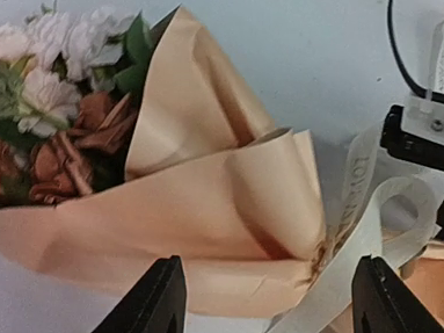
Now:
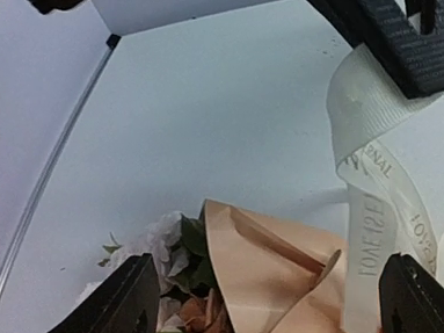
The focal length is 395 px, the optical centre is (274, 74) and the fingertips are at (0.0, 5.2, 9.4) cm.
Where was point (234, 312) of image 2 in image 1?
[141, 130]
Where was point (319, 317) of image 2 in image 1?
[225, 184]
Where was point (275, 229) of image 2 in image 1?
[229, 78]
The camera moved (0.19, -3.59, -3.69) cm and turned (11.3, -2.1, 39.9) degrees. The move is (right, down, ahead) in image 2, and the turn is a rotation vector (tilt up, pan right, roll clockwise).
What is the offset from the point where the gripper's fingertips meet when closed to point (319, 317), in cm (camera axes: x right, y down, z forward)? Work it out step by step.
Match in image 1: (225, 184)
Lens distortion: too large to triangulate
Estimated depth ≈ 20.6 cm
Right of the camera ≈ 2.7 cm
Down from the camera ≈ 14.6 cm
Offset = (right, down, depth) − fingertips = (2.7, 14.6, 20.6) − (0.0, 5.2, 9.4) = (2.7, 9.4, 11.2) cm
Between the fingers? no
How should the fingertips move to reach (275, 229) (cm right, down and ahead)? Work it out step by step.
Match in image 1: (229, 78)
Lens distortion: too large to triangulate
Estimated depth ≈ 26.2 cm
Right of the camera ≈ 0.1 cm
Down from the camera ≈ 10.8 cm
Offset = (right, down, depth) − fingertips = (0.1, 10.8, 26.2) − (0.0, 5.2, 9.4) = (0.1, 5.6, 16.8) cm
Between the fingers? no
